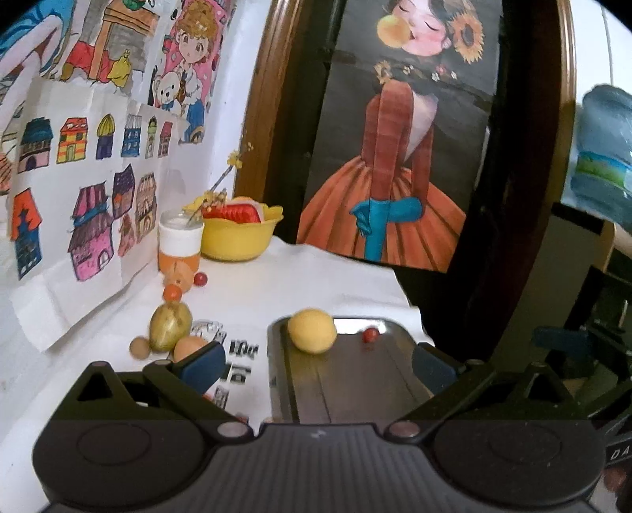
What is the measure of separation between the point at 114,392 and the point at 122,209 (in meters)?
0.344

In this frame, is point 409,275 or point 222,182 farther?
point 409,275

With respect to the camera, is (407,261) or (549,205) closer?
(549,205)

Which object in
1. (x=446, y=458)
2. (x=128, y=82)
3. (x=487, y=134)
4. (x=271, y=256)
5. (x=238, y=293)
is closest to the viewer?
(x=446, y=458)

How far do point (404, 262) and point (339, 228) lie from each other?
281 millimetres

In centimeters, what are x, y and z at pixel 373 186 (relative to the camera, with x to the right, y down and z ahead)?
(18.3, -29.3, 93.3)

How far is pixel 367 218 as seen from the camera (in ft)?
3.209

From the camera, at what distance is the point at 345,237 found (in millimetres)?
1003

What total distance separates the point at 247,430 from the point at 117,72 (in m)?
0.392

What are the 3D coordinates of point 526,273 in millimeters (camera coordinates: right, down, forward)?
(673, -3, 776)

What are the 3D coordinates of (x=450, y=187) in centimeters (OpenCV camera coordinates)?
(47.3, -31.1, 94.5)

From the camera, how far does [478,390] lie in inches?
3.04

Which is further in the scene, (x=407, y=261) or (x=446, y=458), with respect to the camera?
(x=407, y=261)

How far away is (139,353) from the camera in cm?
28.3

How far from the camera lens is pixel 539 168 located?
727 mm

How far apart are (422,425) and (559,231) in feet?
2.971

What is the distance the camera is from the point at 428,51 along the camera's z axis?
73.9cm

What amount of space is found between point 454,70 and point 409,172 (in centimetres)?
44.2

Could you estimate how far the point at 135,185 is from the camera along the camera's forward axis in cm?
34.7

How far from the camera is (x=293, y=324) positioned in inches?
14.50

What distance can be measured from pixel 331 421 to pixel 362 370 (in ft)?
0.329

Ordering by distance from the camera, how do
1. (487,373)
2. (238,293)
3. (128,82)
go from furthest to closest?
(238,293) → (128,82) → (487,373)

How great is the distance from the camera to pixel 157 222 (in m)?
0.452
